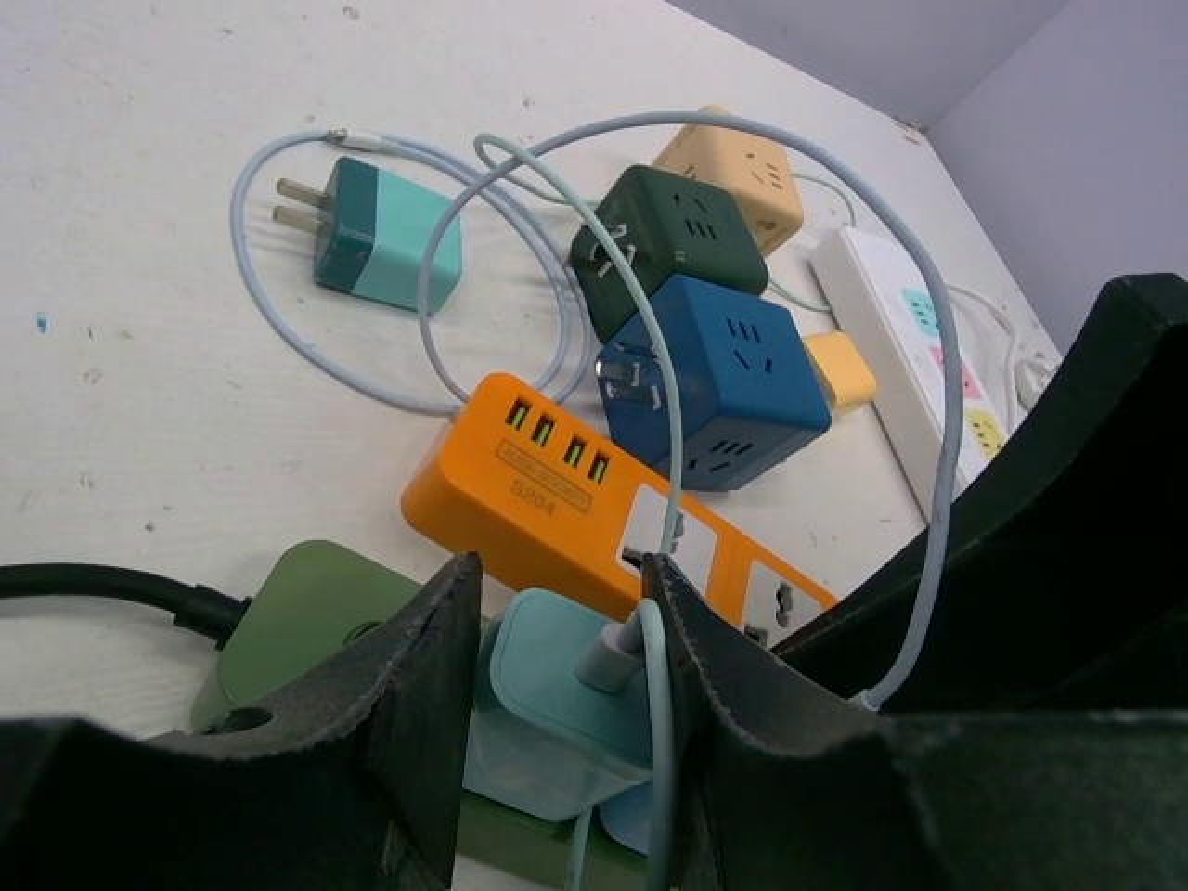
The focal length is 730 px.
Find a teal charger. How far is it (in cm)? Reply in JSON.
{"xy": [554, 747], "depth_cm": 12.7}
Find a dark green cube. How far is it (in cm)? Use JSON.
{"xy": [674, 223], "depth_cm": 27.9}
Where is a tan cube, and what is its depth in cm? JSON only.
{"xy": [745, 166], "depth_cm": 33.7}
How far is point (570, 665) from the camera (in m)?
0.133
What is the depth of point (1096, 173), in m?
0.686
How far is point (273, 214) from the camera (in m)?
0.230
